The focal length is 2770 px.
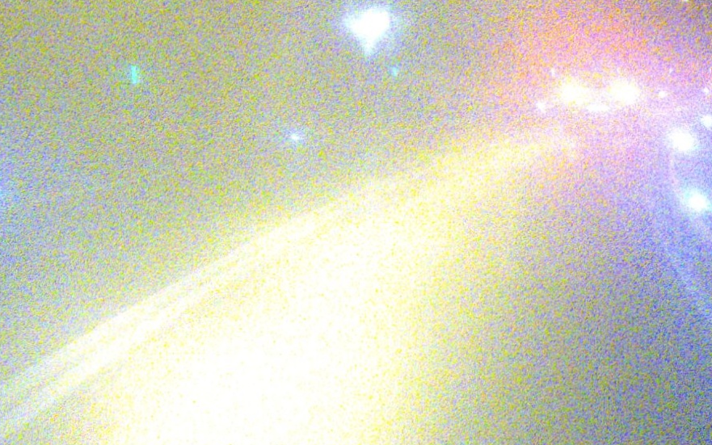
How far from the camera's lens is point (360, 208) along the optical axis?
96.9 feet

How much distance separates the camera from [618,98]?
221 ft

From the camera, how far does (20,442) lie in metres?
11.3

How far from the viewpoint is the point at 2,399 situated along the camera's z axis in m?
12.6

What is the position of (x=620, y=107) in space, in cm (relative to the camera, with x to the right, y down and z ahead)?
(644, -278, 6736)

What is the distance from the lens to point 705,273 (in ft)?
69.0

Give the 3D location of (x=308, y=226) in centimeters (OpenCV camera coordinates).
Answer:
(-45, 4, 2641)

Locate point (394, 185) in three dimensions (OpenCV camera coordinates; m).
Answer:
(0.50, -0.48, 35.99)

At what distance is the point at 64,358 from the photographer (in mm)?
14360

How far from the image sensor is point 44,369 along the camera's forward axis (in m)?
13.6

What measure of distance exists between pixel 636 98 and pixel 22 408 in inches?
2196

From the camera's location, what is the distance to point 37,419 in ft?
39.2

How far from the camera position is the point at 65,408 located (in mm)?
12586
